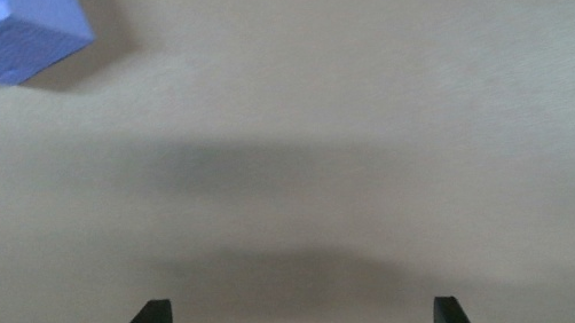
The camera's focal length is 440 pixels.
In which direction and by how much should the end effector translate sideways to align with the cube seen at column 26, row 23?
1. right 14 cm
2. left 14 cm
2
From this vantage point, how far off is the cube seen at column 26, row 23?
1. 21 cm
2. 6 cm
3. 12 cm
1
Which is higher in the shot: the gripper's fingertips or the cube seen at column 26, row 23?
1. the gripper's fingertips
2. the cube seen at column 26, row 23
2
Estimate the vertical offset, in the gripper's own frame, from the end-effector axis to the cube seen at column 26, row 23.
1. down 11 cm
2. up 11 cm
2
